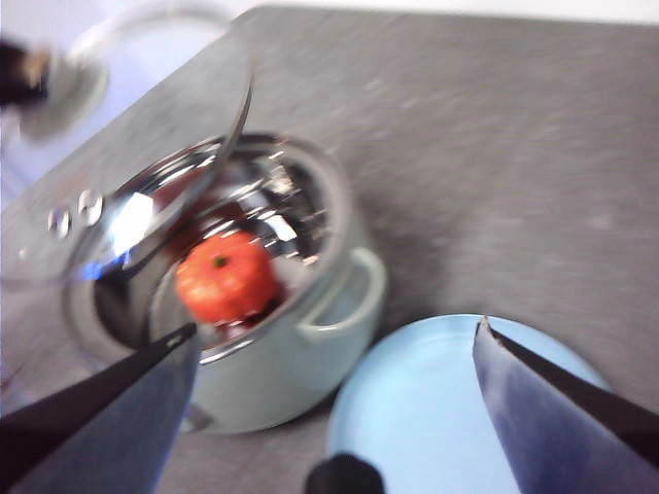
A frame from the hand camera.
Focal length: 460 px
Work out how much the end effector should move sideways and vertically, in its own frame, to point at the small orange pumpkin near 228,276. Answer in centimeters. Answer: Go 9 cm to the left and 8 cm down.
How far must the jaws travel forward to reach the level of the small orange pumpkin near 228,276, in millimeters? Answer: 215 mm in the pointing direction.
